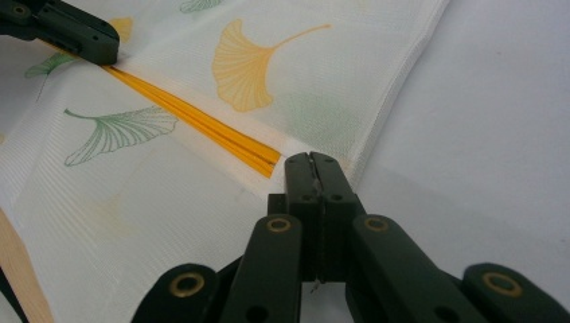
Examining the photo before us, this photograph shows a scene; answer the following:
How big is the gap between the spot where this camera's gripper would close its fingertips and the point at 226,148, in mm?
34

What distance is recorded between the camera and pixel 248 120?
12.8 cm

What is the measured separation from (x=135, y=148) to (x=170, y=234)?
0.194 ft

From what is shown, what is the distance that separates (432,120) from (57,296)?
16.1cm

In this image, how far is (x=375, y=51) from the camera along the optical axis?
12.8 centimetres

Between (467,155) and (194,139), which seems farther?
(194,139)

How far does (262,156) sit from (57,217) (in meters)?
0.11

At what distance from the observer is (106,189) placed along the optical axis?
0.447ft

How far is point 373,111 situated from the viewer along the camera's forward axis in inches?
4.57

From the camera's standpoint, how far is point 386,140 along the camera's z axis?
4.33 inches

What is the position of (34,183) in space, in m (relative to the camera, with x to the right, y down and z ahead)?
(-0.141, 0.013, 0.163)

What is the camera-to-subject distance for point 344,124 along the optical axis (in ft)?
0.39

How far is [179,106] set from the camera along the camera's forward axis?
6.01 inches

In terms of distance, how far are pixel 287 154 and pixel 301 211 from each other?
3.5cm

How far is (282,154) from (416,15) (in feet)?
0.29

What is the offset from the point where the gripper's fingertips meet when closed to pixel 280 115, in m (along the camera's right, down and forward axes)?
(-0.011, -0.025, 0.005)

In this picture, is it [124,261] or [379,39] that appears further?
[379,39]

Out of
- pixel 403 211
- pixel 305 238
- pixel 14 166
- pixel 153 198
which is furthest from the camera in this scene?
pixel 14 166

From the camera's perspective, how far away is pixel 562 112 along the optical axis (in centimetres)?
9.6

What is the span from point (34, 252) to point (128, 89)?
0.10 meters

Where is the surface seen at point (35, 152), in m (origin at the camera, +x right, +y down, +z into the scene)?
(-0.151, -0.005, 0.176)

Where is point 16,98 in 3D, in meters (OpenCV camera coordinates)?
(-0.196, -0.046, 0.213)

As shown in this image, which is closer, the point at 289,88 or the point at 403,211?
the point at 403,211

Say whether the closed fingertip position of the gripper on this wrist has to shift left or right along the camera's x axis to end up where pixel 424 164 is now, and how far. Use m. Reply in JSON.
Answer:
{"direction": "right", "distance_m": 0.040}

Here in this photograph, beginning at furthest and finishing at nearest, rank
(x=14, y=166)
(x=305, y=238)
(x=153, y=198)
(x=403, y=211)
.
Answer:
(x=14, y=166)
(x=153, y=198)
(x=403, y=211)
(x=305, y=238)

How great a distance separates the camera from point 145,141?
5.62 inches

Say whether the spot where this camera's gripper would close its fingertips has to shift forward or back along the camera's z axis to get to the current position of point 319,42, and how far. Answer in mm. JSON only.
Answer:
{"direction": "forward", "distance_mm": 27}
